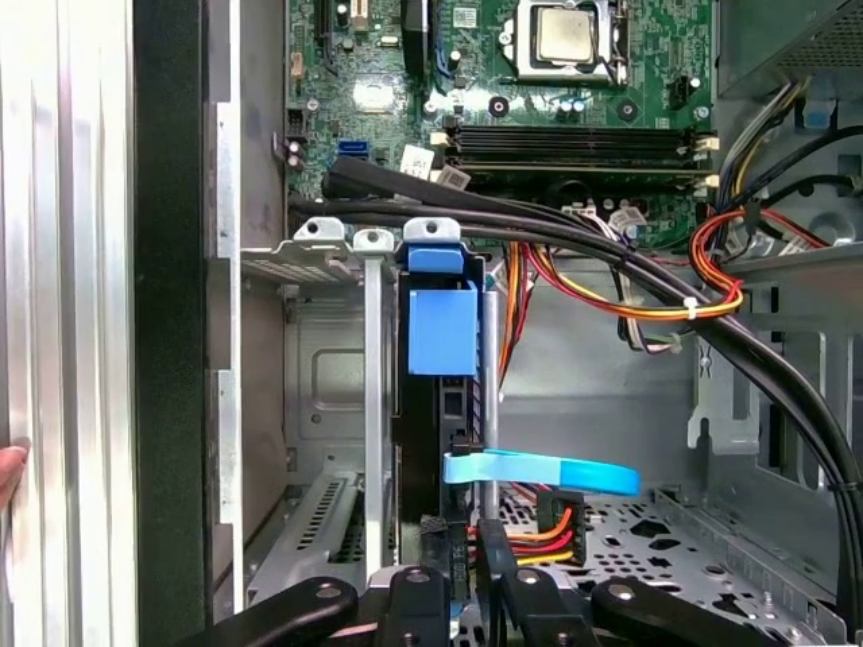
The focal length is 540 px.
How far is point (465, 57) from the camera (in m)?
0.302
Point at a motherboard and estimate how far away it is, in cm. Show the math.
Location: (571, 104)
Edges: (286, 124), (711, 124)
Apparent size = 711 − 286 = 425 px
Real size ≈ 24.2 cm
Distance = focal length × real size / apparent size = 540 × 24.2 / 425 = 30.7 cm
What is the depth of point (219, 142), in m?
0.149
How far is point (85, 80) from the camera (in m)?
0.312
